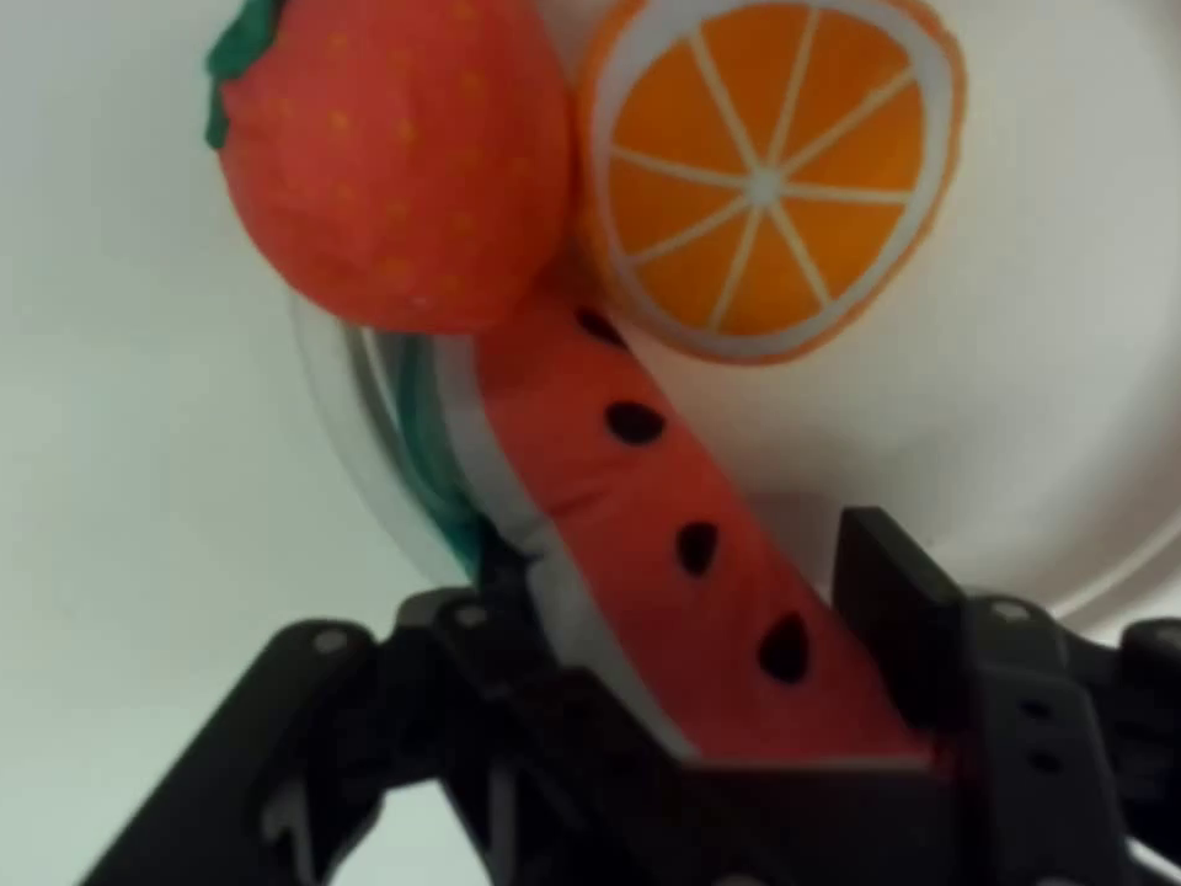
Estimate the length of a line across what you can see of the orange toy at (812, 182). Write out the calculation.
Real size ≈ 5.1 cm
Endpoints: (583, 182), (949, 182)
Size in pixels = 949 − 583 = 366 px
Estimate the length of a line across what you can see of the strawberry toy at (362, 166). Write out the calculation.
Real size ≈ 4.6 cm
Endpoints: (222, 166), (570, 166)
Size in pixels = 570 − 222 = 348 px
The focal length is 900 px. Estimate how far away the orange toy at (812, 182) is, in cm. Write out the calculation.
Distance from the camera = focal length × real size / size in pixels = 900 × 5.1 / 366 = 12.5 cm
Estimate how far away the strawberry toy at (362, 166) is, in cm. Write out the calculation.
Distance from the camera = focal length × real size / size in pixels = 900 × 4.6 / 348 = 11.9 cm
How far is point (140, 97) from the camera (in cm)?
18.0
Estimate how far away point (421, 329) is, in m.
0.128
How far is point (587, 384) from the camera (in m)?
0.145
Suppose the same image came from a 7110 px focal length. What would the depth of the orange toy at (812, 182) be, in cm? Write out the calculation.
Distance from the camera = focal length × real size / size in pixels = 7110 × 5.1 / 366 = 99.1 cm
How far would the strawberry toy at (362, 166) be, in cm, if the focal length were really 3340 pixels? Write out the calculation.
Distance from the camera = focal length × real size / size in pixels = 3340 × 4.6 / 348 = 44.1 cm
